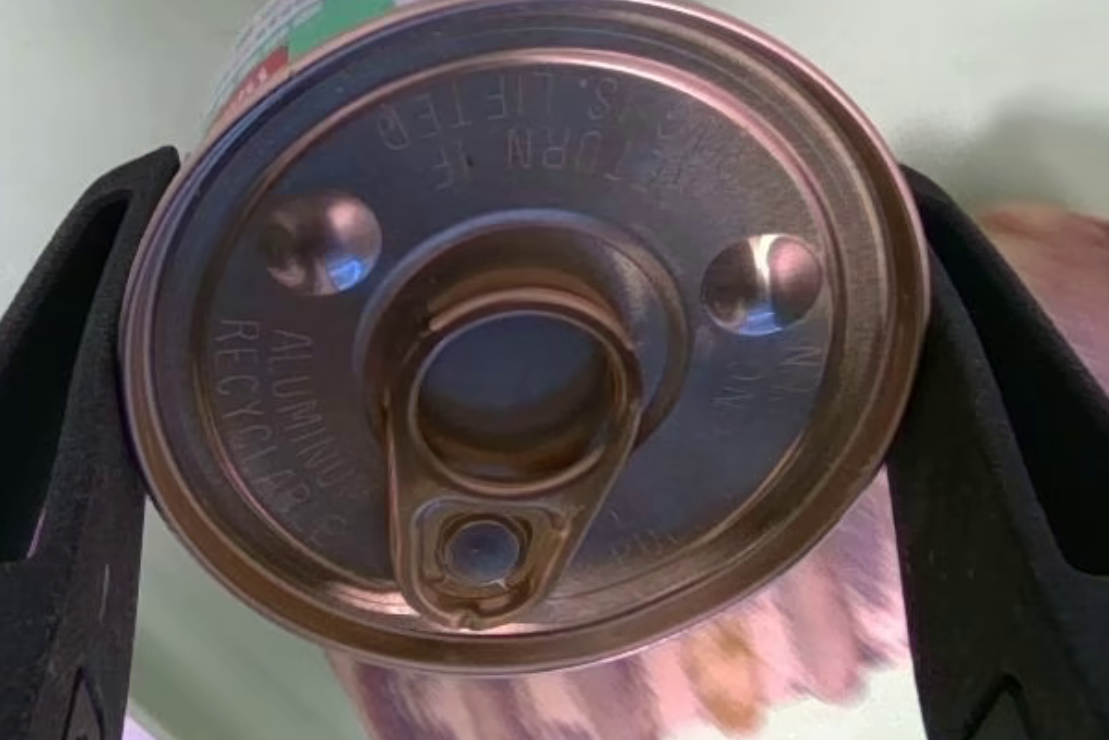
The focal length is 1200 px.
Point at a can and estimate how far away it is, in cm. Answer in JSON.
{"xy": [527, 300], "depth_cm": 9.3}
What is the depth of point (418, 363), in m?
0.094
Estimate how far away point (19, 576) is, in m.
0.078
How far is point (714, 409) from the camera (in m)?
0.102
